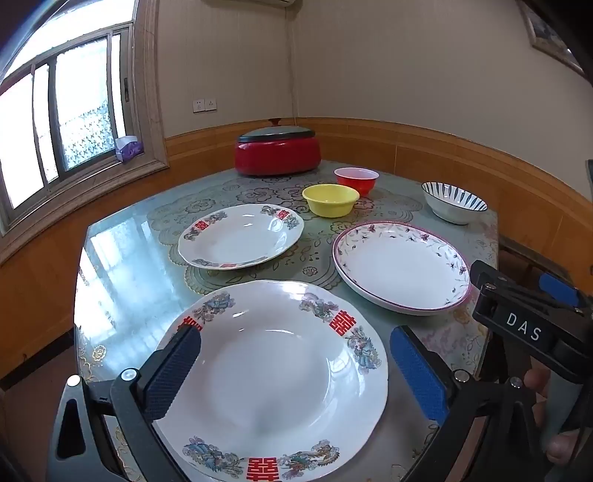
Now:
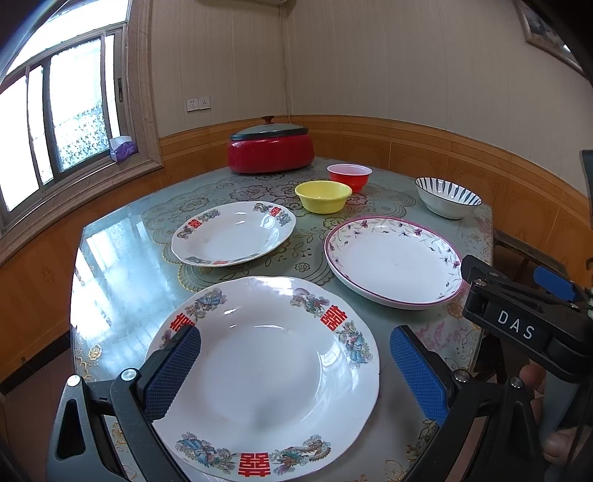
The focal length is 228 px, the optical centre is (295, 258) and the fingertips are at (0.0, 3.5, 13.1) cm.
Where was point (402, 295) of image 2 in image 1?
[410, 300]
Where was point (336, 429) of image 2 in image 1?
[344, 434]
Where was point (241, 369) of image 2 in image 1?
[249, 374]
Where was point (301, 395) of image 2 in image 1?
[308, 400]
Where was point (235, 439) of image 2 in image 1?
[242, 444]
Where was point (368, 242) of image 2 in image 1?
[375, 246]
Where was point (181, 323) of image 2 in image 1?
[188, 325]
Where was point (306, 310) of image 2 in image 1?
[315, 315]
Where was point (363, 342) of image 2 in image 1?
[371, 348]
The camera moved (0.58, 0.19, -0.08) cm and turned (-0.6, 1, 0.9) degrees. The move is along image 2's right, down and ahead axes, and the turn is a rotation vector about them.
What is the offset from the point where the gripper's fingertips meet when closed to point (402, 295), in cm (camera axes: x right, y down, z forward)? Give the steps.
Match in image 1: (410, 300)
Lens distortion: too large to triangulate
Depth ≈ 25.9 cm
Right of the camera ≈ 13.4 cm
Down from the camera ≈ 4.5 cm
From the fingertips = (right, down, depth) − fingertips = (13.4, 4.5, 25.9) − (0.0, 3.5, 13.1) = (13.4, 1.0, 12.8) cm
Is that point where the fingertips would close? no
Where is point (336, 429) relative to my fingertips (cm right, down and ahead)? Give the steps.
Match in image 1: (344, 434)
Lens distortion: too large to triangulate
Depth ≈ 12.3 cm
Right of the camera ≈ 2.9 cm
Down from the camera ≈ 11.8 cm
From the fingertips = (right, down, depth) − fingertips = (2.9, 11.8, 12.3) − (0.0, 3.5, 13.1) = (2.9, 8.3, -0.8) cm
Is that point where the fingertips would close? no
